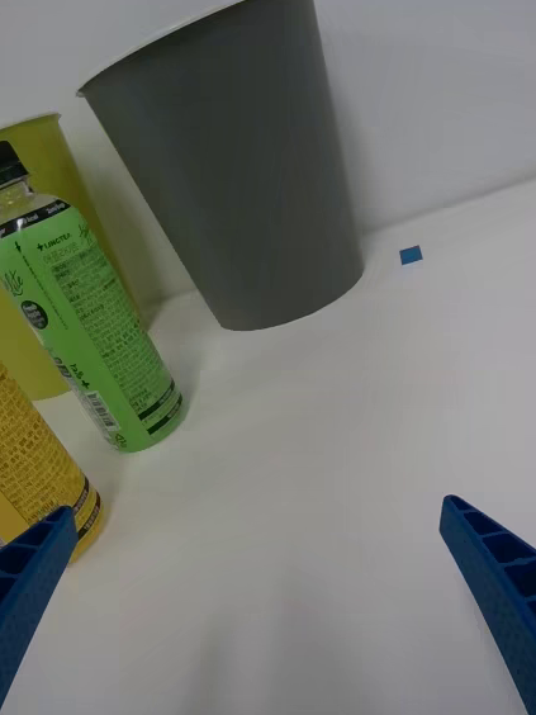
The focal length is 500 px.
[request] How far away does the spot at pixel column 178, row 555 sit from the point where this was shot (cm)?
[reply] 24.8 centimeters.
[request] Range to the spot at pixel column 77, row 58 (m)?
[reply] 0.503 meters.
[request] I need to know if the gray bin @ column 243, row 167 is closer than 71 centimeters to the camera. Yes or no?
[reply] Yes.
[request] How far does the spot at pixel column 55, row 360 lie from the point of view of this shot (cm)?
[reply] 31.7 centimeters.
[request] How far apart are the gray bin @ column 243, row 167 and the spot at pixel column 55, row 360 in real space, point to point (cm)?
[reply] 19.5 centimeters.
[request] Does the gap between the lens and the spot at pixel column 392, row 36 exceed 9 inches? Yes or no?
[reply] Yes.
